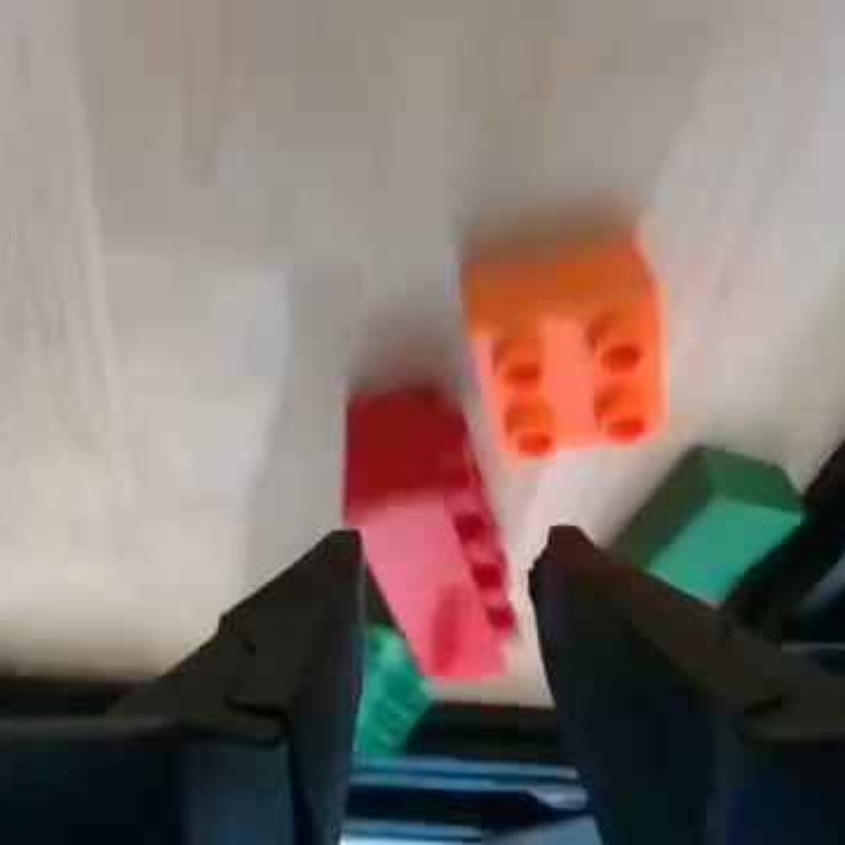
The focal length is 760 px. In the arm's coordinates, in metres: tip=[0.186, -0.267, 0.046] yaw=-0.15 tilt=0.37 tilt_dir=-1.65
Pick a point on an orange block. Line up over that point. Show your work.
Orange block: pixel (559, 306)
Going straight down, the gripper lands at: (414, 337)
Offset right in the picture ≈ 0.022 m
Offset up in the picture ≈ 0.019 m
Picture right, in the arm's axes = (cos(yaw), sin(yaw)) = (cos(-0.15), sin(-0.15)) = (0.989, -0.149)
Picture up, in the arm's axes = (-sin(yaw), cos(yaw)) = (0.149, 0.989)
Move = offset right × picture right + offset up × picture up = 0.022 × (0.989, -0.149) + 0.019 × (0.149, 0.989) = (0.025, 0.016) m
Target = tip + move = (0.186, -0.267) + (0.025, 0.016) = (0.211, -0.251) m
Distance to move = √(0.025² + 0.016²) = 0.030 m
Lined up before the move (within 0.02 m)? 0.030 ≥ 0.02, so no
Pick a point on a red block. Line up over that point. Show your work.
Red block: pixel (418, 512)
Going straight down, the gripper lands at: (414, 337)
Offset right in the picture ≈ 0.000 m
Offset up in the picture ≈ -0.019 m
Picture right, in the arm's axes = (cos(yaw), sin(yaw)) = (cos(-0.15), sin(-0.15)) = (0.989, -0.149)
Picture up, in the arm's axes = (-sin(yaw), cos(yaw)) = (0.149, 0.989)
Move = offset right × picture right + offset up × picture up = 0.000 × (0.989, -0.149) + (-0.019) × (0.149, 0.989) = (-0.003, -0.019) m
Target = tip + move = (0.186, -0.267) + (-0.003, -0.019) = (0.183, -0.286) m
Distance to move = √((-0.003)² + (-0.019)²) = 0.019 m
Lined up before the move (within 0.02 m)? 0.019 < 0.02, so yes
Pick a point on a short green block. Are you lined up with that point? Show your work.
Short green block: pixel (721, 512)
Going straight down, the gripper lands at: (414, 337)
Offset right in the picture ≈ 0.067 m
Offset up in the picture ≈ -0.034 m
Picture right, in the arm's axes = (cos(yaw), sin(yaw)) = (cos(-0.15), sin(-0.15)) = (0.989, -0.149)
Picture up, in the arm's axes = (-sin(yaw), cos(yaw)) = (0.149, 0.989)
Move = offset right × picture right + offset up × picture up = 0.067 × (0.989, -0.149) + (-0.034) × (0.149, 0.989) = (0.061, -0.044) m
Target = tip + move = (0.186, -0.267) + (0.061, -0.044) = (0.247, -0.311) m
Distance to move = √(0.061² + (-0.044)²) = 0.075 m
Lined up (within 0.02 m)? 0.075 ≥ 0.02, so no
